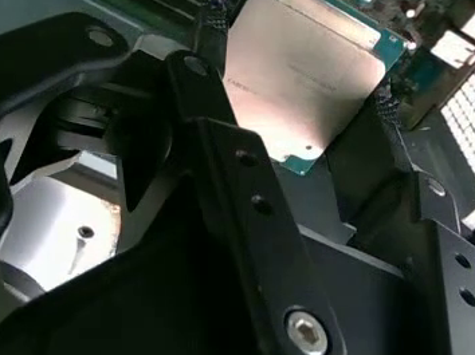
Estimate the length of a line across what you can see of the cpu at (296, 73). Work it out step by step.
Physical size ≈ 4.2 cm
Endpoints: (228, 32), (358, 111)
Size in pixels = √((358 − 228)² + (111 − 32)²) = 152 px
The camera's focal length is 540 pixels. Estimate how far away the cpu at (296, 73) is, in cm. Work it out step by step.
Distance from the camera = focal length × physical size ÷ size in pixels = 540 × 4.2 ÷ 152 = 14.9 cm
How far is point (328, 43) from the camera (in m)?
0.137
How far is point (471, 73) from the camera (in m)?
0.313
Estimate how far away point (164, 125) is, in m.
0.101
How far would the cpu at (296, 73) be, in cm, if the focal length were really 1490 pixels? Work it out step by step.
Distance from the camera = focal length × physical size ÷ size in pixels = 1490 × 4.2 ÷ 152 = 41.2 cm
